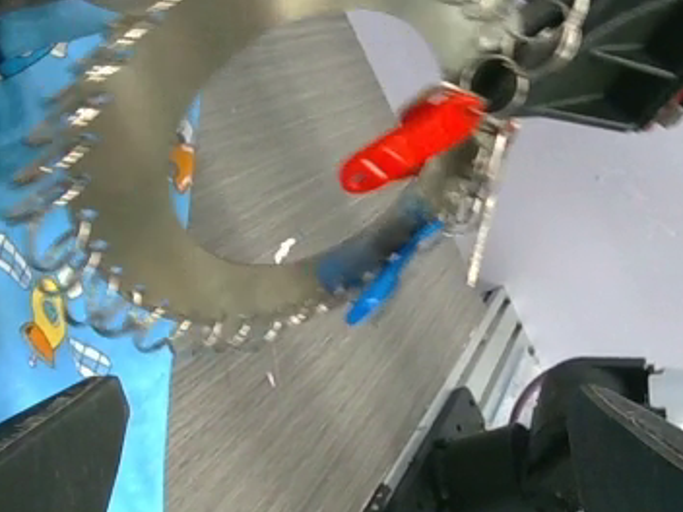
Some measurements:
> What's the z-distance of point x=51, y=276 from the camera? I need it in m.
about 0.291 meters
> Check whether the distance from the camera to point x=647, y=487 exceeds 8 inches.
no
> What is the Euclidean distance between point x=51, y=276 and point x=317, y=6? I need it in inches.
about 6.4 inches
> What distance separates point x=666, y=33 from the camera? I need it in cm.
about 25.8 centimeters
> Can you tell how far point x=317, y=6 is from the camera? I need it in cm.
about 18.6 centimeters
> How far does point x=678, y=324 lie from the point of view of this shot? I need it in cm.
about 72.7 centimeters
